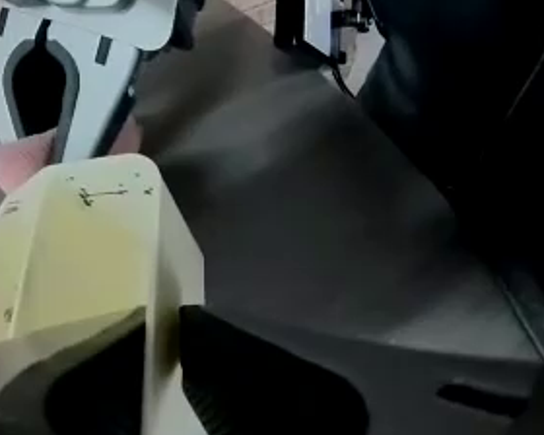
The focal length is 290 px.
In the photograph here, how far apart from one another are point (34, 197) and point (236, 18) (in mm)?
304

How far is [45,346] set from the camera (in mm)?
64

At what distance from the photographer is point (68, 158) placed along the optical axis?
124 millimetres

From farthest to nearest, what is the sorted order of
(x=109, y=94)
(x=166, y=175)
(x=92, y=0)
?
(x=166, y=175)
(x=109, y=94)
(x=92, y=0)

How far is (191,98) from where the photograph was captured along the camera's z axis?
250 mm

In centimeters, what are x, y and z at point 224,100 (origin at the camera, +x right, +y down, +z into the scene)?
(-3.9, -10.5, 24.9)

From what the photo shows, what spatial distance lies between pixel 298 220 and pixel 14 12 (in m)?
0.213

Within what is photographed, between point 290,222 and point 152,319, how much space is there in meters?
0.127

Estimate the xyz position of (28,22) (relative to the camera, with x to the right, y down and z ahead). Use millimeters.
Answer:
(-111, -94, 87)

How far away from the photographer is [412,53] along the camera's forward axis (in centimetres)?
19.8

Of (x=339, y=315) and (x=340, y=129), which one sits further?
(x=340, y=129)

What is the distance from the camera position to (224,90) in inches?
9.97

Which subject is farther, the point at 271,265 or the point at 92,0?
the point at 271,265

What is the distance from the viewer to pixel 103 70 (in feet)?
0.347

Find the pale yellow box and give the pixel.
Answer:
[84, 253]

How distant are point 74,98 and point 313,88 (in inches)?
8.03

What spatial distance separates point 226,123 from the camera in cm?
23.9

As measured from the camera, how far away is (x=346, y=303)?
0.626 ft
